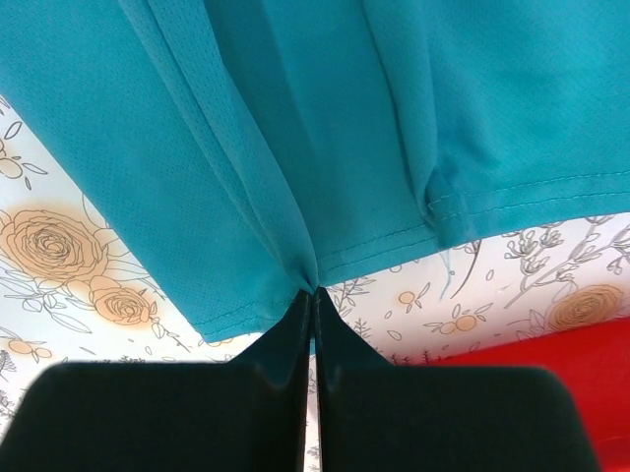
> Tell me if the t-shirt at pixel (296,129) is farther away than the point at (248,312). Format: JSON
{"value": false}
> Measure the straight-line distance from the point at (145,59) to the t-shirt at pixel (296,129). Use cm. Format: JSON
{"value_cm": 5.1}
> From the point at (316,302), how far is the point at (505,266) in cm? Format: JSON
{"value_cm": 11.4}
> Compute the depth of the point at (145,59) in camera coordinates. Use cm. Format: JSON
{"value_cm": 11.5}
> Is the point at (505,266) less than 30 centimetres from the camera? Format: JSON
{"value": true}
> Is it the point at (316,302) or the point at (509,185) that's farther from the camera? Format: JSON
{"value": "point at (509,185)"}
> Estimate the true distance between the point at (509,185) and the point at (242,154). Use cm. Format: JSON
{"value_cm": 10.3}
